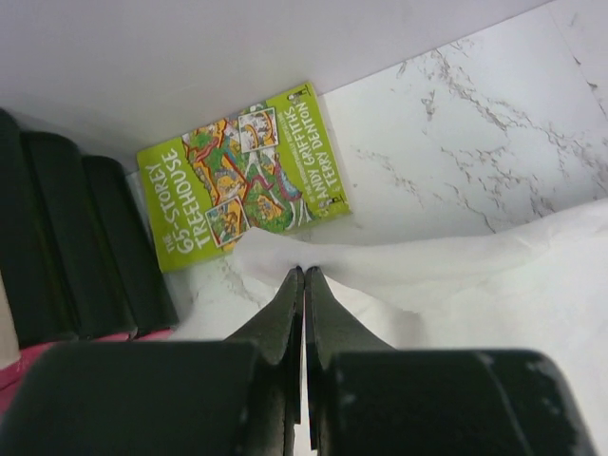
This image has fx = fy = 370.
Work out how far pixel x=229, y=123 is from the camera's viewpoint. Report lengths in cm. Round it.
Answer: 37 cm.
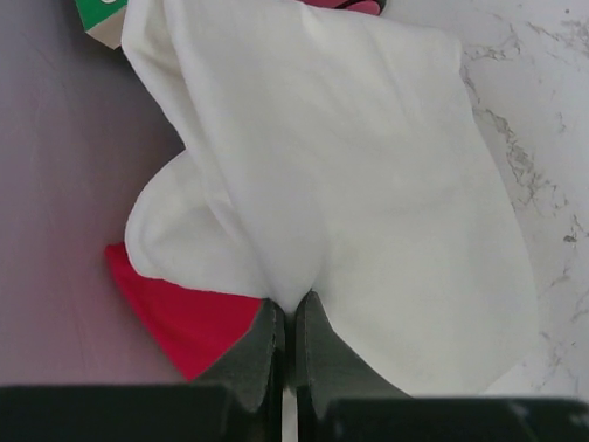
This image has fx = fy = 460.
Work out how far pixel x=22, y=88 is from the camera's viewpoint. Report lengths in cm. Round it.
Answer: 29 cm.
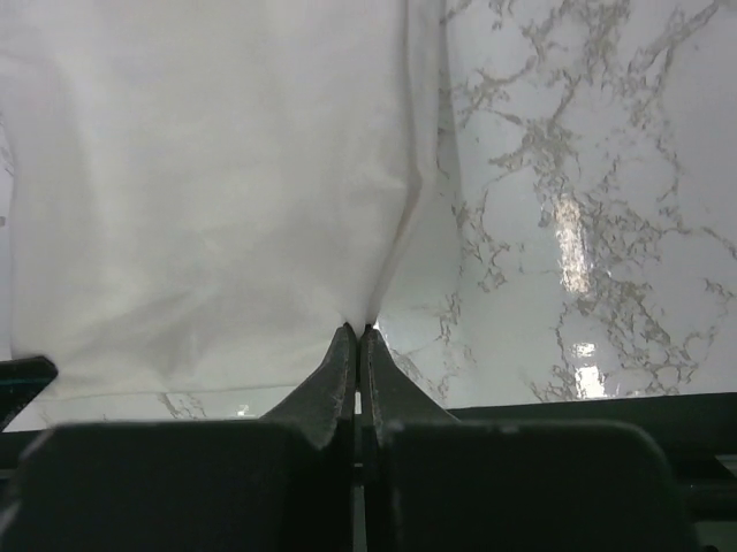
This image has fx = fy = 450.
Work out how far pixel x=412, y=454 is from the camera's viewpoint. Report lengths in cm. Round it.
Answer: 3 cm.
